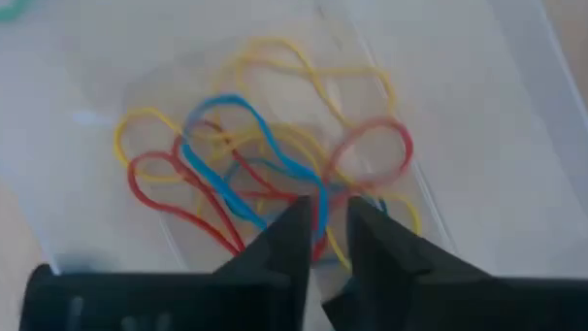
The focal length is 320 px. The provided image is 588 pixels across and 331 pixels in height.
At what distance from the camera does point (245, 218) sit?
143 mm

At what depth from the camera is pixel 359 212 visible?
9.3 cm

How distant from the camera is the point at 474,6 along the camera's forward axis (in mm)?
145

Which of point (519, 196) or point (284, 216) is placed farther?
point (519, 196)

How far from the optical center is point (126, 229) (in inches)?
5.75

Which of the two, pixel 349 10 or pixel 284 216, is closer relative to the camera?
pixel 284 216

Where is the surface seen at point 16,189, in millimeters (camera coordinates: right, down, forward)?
(-128, 11, 146)

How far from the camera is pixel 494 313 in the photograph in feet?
0.130

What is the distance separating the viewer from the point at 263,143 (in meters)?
0.142

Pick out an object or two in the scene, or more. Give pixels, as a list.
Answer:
- blue band (279, 158)

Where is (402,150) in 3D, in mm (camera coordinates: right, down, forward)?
(50, -7, 144)

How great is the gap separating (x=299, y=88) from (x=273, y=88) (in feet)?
0.039

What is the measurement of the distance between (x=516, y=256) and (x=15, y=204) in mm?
237

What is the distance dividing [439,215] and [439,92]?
57 mm

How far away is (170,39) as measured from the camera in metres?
0.144

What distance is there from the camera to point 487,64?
146 mm

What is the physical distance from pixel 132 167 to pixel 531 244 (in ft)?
0.627
